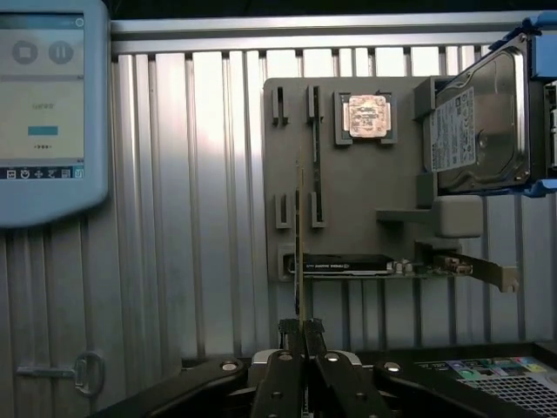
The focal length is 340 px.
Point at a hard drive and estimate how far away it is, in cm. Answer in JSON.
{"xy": [488, 143], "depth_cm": 25.6}
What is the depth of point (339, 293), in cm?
37.4
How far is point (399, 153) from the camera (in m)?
0.368
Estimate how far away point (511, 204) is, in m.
0.380
